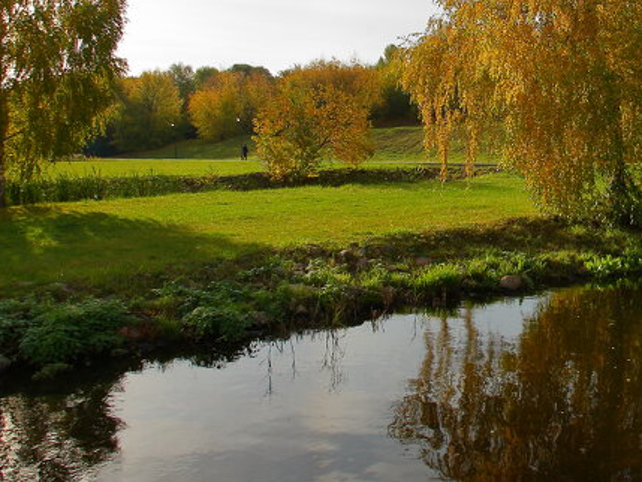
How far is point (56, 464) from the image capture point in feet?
26.9

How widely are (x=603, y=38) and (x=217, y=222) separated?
10.6 m

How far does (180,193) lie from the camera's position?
2980 centimetres

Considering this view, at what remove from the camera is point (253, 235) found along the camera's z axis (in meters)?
17.5

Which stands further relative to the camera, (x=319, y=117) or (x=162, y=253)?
(x=319, y=117)

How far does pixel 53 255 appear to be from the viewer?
51.5 feet

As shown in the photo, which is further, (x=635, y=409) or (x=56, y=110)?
(x=56, y=110)

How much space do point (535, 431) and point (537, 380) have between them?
154 cm

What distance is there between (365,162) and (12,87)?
74.9 ft

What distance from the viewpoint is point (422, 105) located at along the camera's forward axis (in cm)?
1679

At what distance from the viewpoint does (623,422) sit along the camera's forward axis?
303 inches

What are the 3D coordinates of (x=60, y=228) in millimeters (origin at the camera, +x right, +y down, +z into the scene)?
(-5625, -455, 19353)

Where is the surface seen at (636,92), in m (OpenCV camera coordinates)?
(6.58, -3.08, 14.19)

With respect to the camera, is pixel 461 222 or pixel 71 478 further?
pixel 461 222

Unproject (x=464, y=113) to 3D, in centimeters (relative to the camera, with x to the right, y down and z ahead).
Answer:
(333, -295, 1665)

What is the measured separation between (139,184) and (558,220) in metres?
17.7

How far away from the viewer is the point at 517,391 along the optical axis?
8.98 m

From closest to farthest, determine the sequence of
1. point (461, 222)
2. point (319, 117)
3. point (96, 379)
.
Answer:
1. point (96, 379)
2. point (461, 222)
3. point (319, 117)

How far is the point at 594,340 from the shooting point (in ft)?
35.2

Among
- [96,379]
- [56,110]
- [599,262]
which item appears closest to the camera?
[96,379]

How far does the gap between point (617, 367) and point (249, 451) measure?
4.71 m

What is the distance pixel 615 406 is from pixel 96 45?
19.5 meters

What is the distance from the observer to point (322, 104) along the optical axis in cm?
3386
